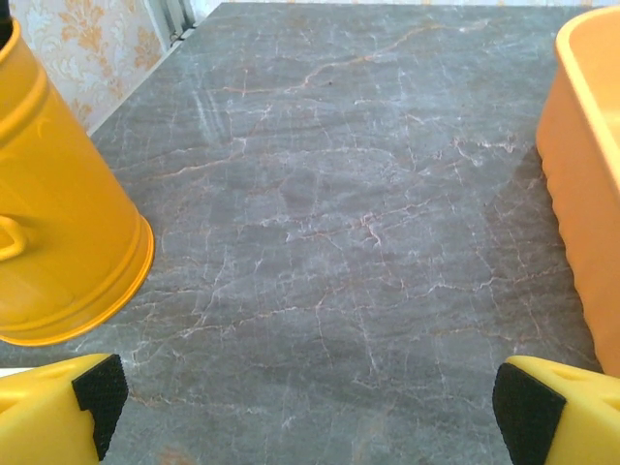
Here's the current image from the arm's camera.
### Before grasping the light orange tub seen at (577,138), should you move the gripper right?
Yes.

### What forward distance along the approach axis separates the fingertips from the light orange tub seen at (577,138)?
About 9.7 centimeters.

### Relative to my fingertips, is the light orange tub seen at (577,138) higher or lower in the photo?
Higher.

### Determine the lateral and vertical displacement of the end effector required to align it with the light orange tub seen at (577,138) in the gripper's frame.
11.5 centimeters right, 3.8 centimeters up.

